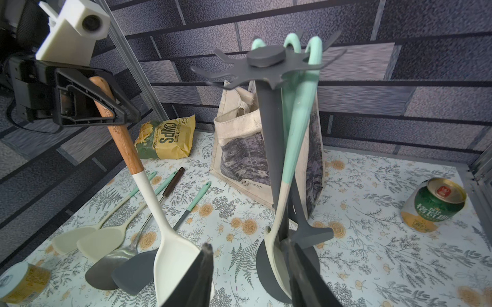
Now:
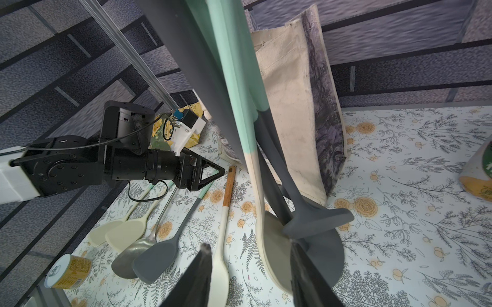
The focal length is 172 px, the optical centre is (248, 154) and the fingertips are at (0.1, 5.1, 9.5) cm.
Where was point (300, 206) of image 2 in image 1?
[304, 224]
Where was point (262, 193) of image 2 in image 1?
[282, 212]
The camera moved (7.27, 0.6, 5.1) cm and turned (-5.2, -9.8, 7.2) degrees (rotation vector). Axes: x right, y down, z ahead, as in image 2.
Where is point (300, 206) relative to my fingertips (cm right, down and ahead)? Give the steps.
In image 1: (304, 224)
Lens distortion: small
With the camera's turn undone = (304, 224) rotated by (5.2, 9.8, -7.2) degrees = (344, 201)
Shift in x = 344 - 300 = 44 px
Pixels from centre = 344 - 248 = 96 px
Depth = (focal length * move right - pixels from centre * move ahead) / shift = (172 * 7.27 - 96 * 5.1) / 44 = (1250.44 - 489.6) / 44 = 760.84 / 44 = 17.3 cm
Right of the camera: about 5.2 cm
Down from the camera: about 4.8 cm
From the fingertips = (right, down, depth) - fingertips = (5.2, 4.8, 17.3) - (0.1, 5.1, 9.5) = (5.1, -0.3, 7.8) cm
Would the fingertips close on that exact spot? no
